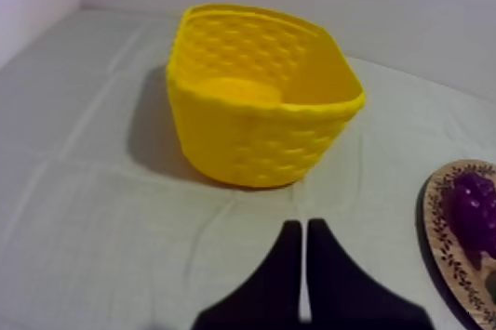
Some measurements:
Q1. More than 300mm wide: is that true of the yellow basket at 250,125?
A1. No

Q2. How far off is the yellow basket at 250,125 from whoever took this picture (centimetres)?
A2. It's roughly 30.3cm from the lens.

